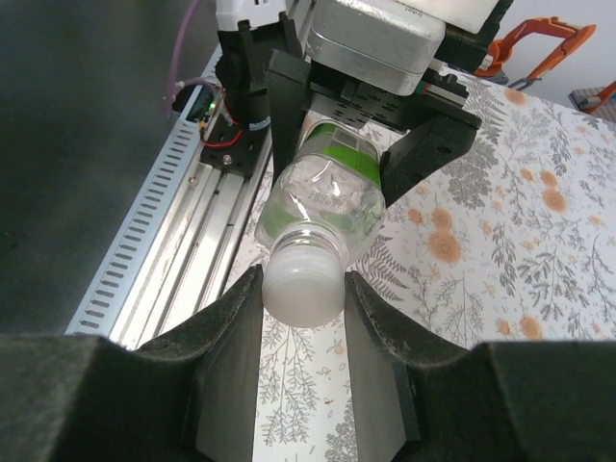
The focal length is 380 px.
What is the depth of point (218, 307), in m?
0.102
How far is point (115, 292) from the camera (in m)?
0.395
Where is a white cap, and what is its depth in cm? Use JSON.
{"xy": [304, 274], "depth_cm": 13.4}
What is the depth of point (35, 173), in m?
0.438
